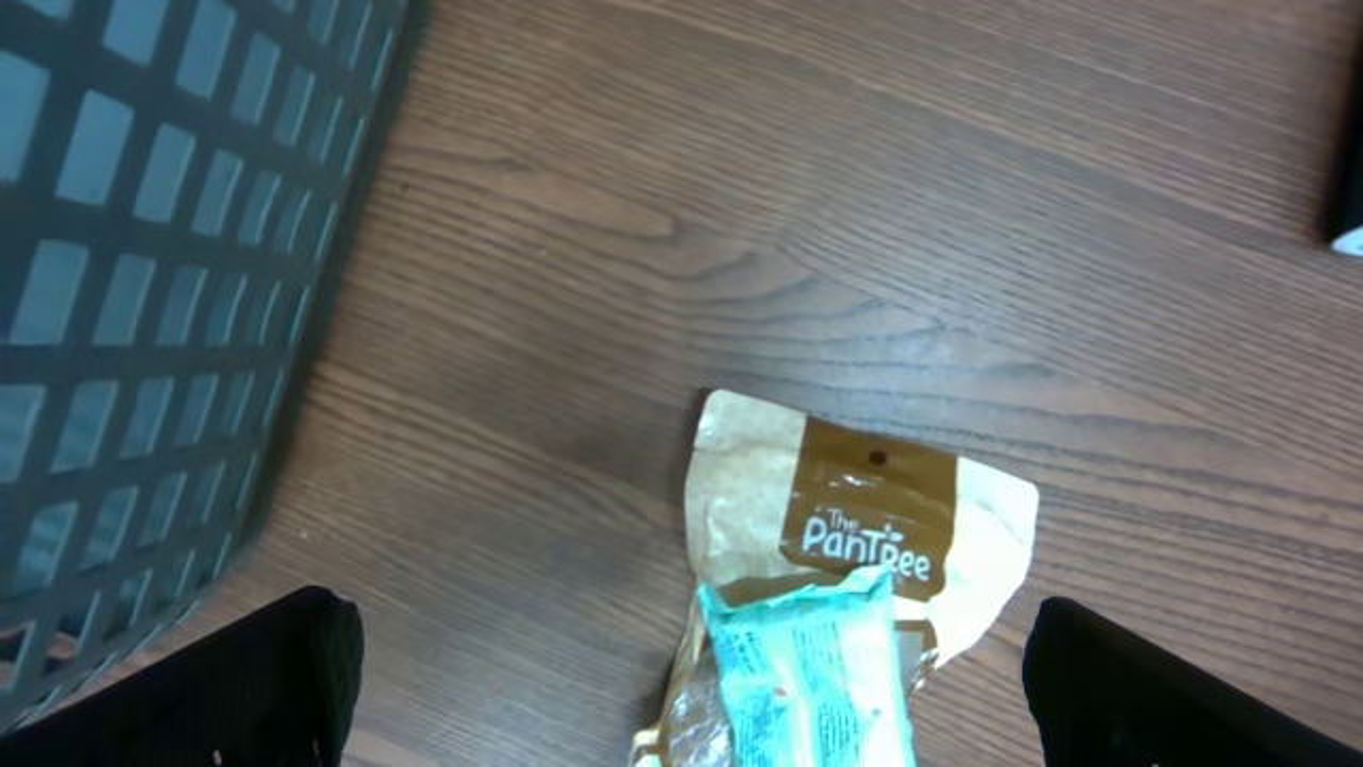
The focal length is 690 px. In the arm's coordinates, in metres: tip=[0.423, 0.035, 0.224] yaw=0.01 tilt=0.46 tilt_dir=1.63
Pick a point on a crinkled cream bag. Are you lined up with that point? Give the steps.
Crinkled cream bag: at (820, 499)
Where the gripper would land: (693, 464)
Error right in the image ~ 0.052 m
Error up in the image ~ -0.013 m
Image right, in the arm's axes = (cos(yaw), sin(yaw)) = (cos(0.01), sin(0.01)) = (1.000, 0.010)
Image up, in the arm's axes = (-sin(yaw), cos(yaw)) = (-0.010, 1.000)
Move = error right * image right + error up * image up = 0.052 * (1.000, 0.010) + (-0.013) * (-0.010, 1.000) = (0.052, -0.012) m
New position = tip + move = (0.423, 0.035) + (0.052, -0.012) = (0.475, 0.023) m
Length of the move = sqrt(0.052**2 + (-0.012)**2) = 0.053 m
Lined up (within 0.02 m)? 0.053 >= 0.02, so no
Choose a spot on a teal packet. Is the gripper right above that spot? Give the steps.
Teal packet: at (812, 684)
Where the gripper would land: (693, 464)
Error right in the image ~ 0.046 m
Error up in the image ~ -0.081 m
Image right, in the arm's axes = (cos(yaw), sin(yaw)) = (cos(0.01), sin(0.01)) = (1.000, 0.010)
Image up, in the arm's axes = (-sin(yaw), cos(yaw)) = (-0.010, 1.000)
Move = error right * image right + error up * image up = 0.046 * (1.000, 0.010) + (-0.081) * (-0.010, 1.000) = (0.047, -0.081) m
New position = tip + move = (0.423, 0.035) + (0.047, -0.081) = (0.470, -0.046) m
Length of the move = sqrt(0.047**2 + (-0.081)**2) = 0.094 m
Lined up (within 0.02 m)? 0.094 >= 0.02, so no
